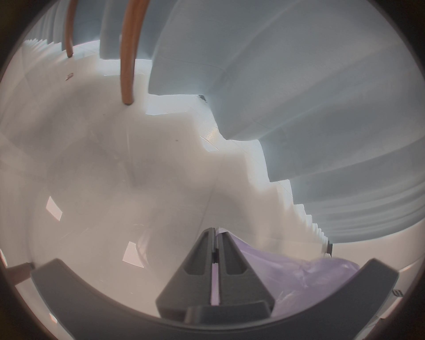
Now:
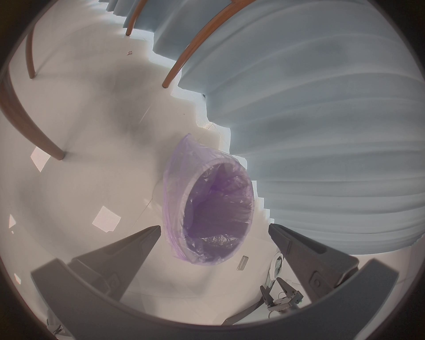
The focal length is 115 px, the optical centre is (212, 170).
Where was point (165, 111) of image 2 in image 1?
[138, 148]
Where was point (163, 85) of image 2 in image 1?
[125, 102]
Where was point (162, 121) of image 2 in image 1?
[136, 172]
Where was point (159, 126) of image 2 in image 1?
[134, 183]
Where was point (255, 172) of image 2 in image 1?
[304, 192]
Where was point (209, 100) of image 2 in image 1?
[215, 102]
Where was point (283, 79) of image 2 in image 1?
out of view
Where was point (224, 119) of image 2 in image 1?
[253, 129]
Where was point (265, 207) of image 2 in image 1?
[313, 222]
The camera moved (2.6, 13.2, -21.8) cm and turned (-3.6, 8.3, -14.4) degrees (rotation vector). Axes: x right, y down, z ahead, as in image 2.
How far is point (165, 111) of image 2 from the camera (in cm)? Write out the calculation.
In image 1: (138, 148)
Lens distortion: too large to triangulate
Depth ~ 38.5 cm
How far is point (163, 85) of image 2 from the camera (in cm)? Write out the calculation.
In image 1: (125, 102)
Lens distortion: too large to triangulate
Depth ~ 36.5 cm
